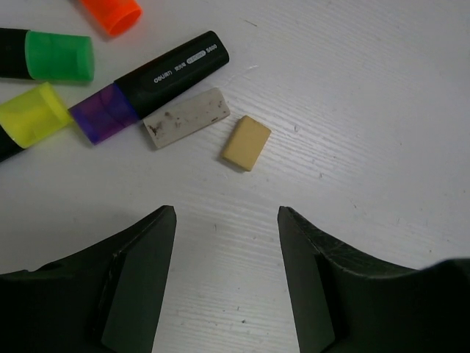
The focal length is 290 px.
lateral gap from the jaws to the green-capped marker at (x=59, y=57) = Left by 94 mm.
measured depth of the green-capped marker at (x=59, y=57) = 160 mm.
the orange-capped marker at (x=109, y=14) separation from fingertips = 136 mm.
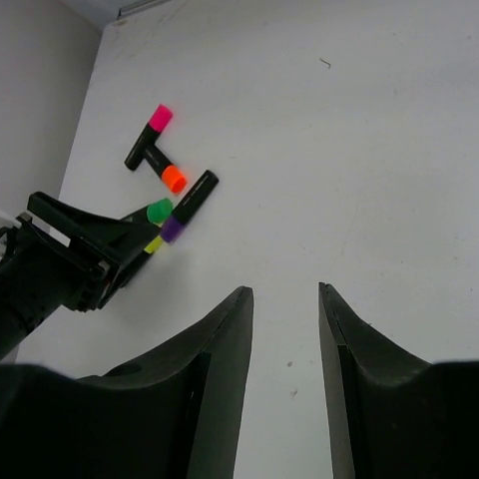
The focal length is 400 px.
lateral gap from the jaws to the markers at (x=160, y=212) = Left by 172 mm.
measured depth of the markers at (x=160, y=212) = 506 mm.
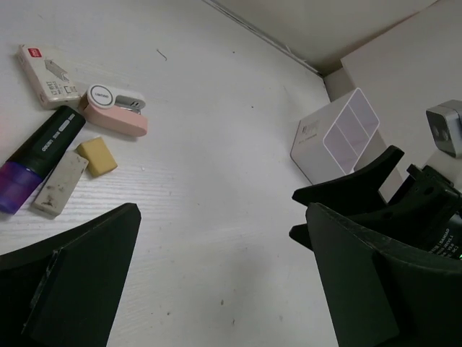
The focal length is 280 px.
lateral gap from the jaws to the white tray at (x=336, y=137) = Right by 203 mm.
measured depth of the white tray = 535 mm.
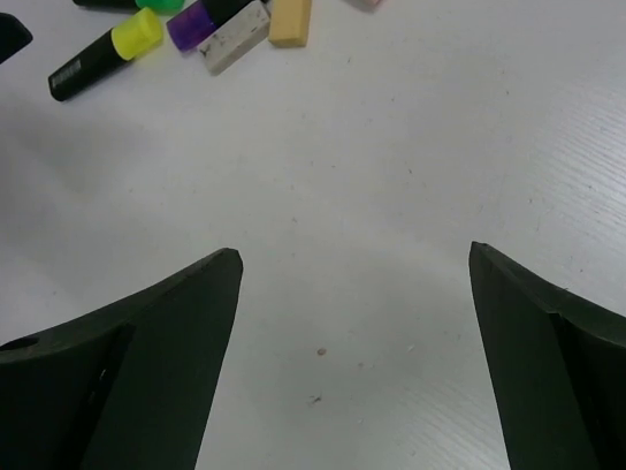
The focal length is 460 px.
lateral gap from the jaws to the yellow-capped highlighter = Left by 186 mm.
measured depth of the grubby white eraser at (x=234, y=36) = 293 mm.
